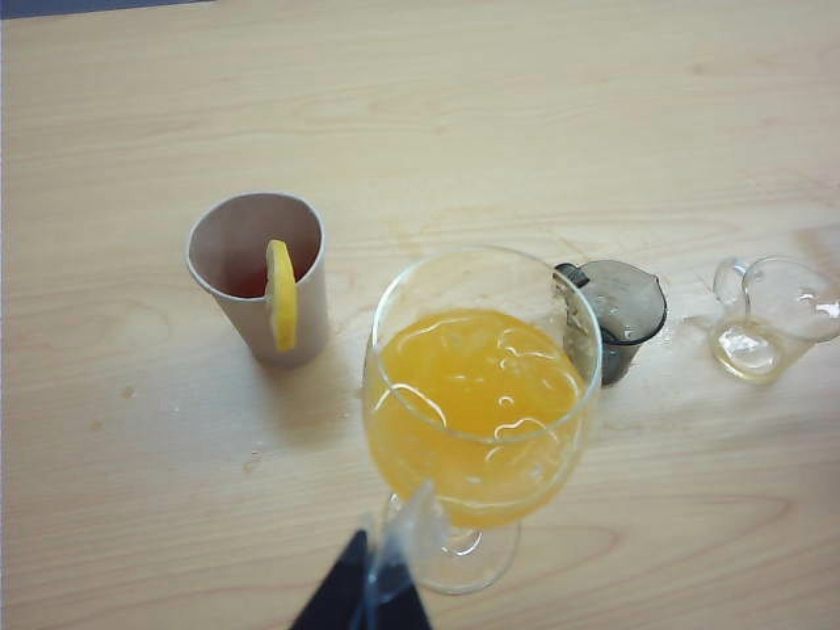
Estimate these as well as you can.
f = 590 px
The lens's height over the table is 34cm.
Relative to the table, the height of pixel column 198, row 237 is 9cm.
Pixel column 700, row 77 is 0cm above the table.
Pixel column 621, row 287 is 5cm above the table.
